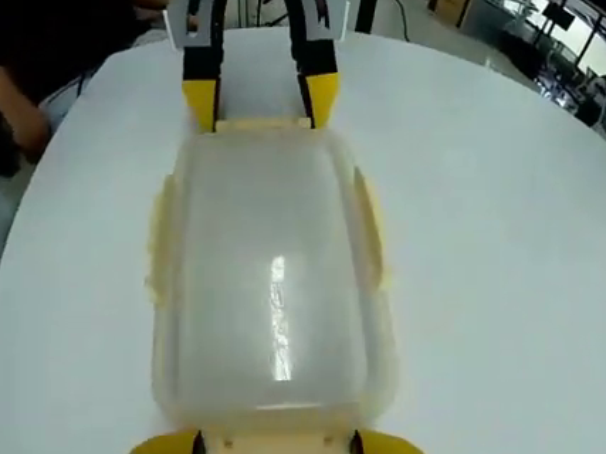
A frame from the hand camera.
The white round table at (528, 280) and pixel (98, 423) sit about 27.7 centimeters from each other.
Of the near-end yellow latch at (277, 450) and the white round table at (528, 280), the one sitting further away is the white round table.
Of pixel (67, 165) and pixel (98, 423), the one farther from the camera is pixel (67, 165).
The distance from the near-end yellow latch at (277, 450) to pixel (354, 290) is 8.6 centimeters.
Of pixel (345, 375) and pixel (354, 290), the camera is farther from pixel (354, 290).
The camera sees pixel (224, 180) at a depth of 17.8 centimeters.
